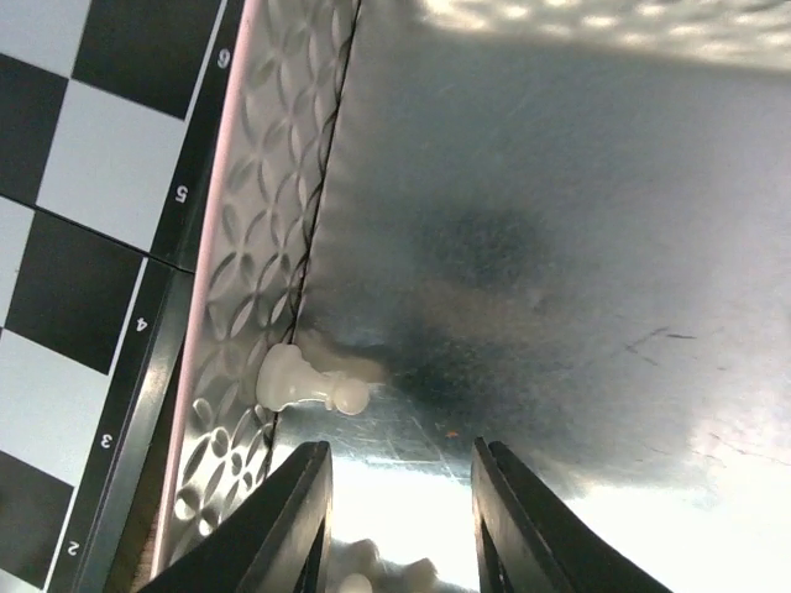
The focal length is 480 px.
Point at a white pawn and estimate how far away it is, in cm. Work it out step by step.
Location: (289, 379)
Opposite edges: (259, 376), (364, 381)
Apparent size = √((364 − 259)² + (381 − 376)²) = 105 px
Actual size ≈ 2.6 cm
Depth = focal length × actual size ÷ apparent size = 480 × 2.6 ÷ 105 = 11.9 cm
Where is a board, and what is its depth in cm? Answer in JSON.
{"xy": [114, 83], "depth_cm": 11.1}
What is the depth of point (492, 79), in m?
0.109
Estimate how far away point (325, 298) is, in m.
0.121
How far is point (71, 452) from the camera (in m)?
0.122
